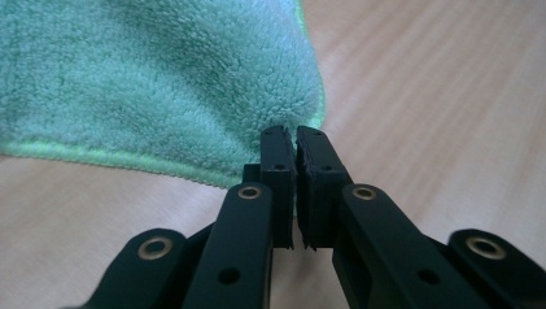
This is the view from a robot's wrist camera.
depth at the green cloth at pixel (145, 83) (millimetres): 119
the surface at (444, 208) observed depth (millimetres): 135
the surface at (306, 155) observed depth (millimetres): 91
